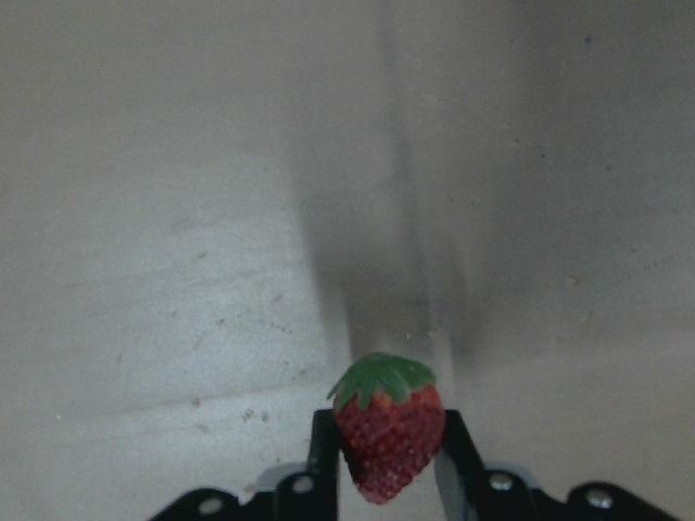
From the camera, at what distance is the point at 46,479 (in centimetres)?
18.6

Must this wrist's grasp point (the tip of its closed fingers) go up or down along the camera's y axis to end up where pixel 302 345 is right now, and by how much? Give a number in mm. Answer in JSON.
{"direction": "up", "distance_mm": 28}

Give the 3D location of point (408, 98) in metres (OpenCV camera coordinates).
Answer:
(0.019, -0.051, 0.160)

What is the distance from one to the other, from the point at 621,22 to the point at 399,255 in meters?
0.100

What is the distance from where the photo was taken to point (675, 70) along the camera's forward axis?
0.158 m

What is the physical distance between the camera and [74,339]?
175mm

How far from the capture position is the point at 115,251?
17.0cm

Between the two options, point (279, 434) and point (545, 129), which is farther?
point (279, 434)

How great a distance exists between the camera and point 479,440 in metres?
0.184

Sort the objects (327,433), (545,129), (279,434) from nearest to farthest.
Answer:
(327,433), (545,129), (279,434)

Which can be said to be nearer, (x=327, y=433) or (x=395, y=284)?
(x=327, y=433)

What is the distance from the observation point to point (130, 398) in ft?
0.592

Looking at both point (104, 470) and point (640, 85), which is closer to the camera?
point (640, 85)

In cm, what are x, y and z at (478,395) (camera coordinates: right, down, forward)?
(4.6, 4.8, 18.1)

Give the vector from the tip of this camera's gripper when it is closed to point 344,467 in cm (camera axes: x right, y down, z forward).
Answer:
(-1.4, 1.7, 2.3)

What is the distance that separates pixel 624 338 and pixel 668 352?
0.67 inches

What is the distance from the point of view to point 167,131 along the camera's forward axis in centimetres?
16.2

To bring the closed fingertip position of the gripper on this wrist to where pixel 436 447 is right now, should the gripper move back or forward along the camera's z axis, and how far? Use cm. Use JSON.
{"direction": "back", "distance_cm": 1.9}

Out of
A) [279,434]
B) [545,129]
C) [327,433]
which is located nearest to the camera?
[327,433]

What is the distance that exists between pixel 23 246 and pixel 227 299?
2.75 inches

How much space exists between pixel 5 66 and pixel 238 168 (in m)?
0.079

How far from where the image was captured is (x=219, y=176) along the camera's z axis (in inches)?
6.50

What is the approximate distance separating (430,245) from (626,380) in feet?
0.283

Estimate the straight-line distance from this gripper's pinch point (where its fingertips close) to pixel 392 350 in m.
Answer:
0.031

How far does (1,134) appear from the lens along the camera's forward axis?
0.162 m

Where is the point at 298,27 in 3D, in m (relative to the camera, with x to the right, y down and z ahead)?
(-0.016, -0.072, 0.156)
